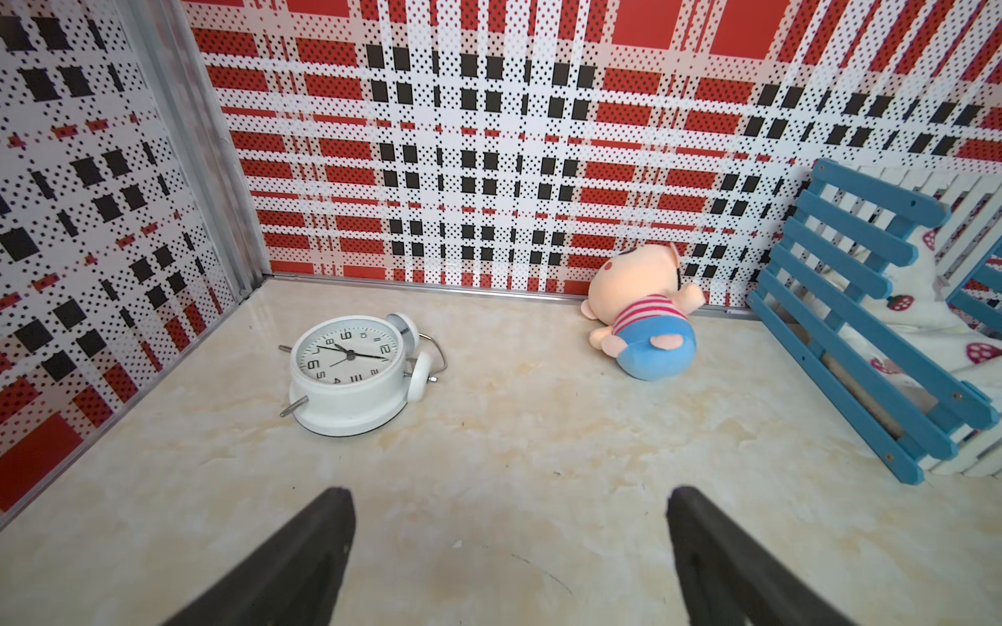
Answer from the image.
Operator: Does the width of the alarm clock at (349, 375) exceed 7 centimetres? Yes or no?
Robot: Yes.
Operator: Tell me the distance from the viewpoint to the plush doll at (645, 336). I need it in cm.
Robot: Depth: 37.1 centimetres.
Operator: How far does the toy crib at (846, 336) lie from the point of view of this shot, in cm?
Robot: The toy crib at (846, 336) sits about 41.7 centimetres away.
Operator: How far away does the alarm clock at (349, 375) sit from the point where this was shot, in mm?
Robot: 323 millimetres.
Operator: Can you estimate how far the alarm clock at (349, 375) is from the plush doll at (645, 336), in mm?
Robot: Just about 296 millimetres.
